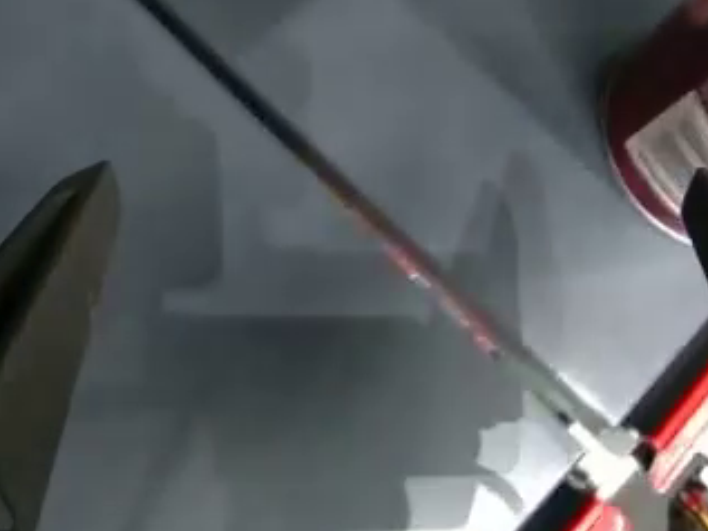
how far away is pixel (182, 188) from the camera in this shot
Around 191 millimetres.
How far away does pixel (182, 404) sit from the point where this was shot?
Around 180 millimetres.
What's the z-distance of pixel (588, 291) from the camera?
Around 190 millimetres.
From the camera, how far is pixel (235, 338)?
Around 184 millimetres.
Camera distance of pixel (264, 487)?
Around 177 millimetres.
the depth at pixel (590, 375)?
Around 187 millimetres.
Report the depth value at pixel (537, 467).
Around 183 millimetres.
